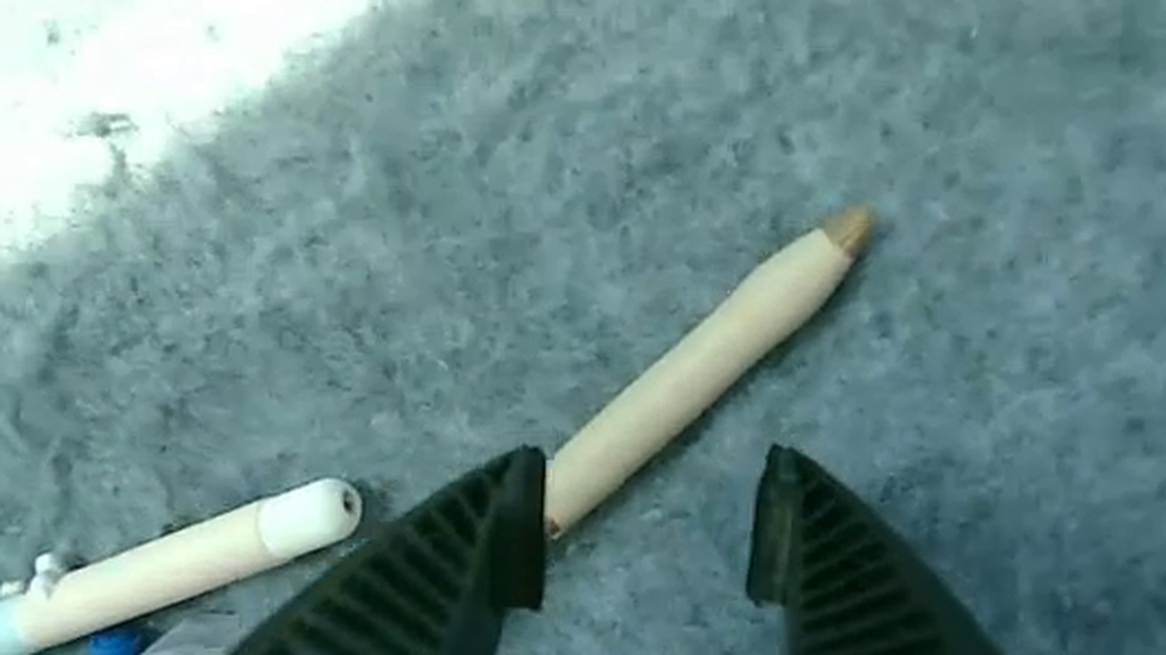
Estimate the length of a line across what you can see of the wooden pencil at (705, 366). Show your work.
Real size ≈ 1.0 cm
Edges: (682, 340), (726, 389)
Size in pixels = √((726 − 682)² + (389 − 340)²) = 66 px
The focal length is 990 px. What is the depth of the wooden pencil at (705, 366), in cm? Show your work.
Distance = focal length × real size / size in pixels = 990 × 1.0 / 66 = 15.0 cm
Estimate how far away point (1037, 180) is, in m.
0.147
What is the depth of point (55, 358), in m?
0.186
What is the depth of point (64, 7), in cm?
16.8
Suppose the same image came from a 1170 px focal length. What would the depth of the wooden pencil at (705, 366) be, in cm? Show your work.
Distance = focal length × real size / size in pixels = 1170 × 1.0 / 66 = 17.7 cm
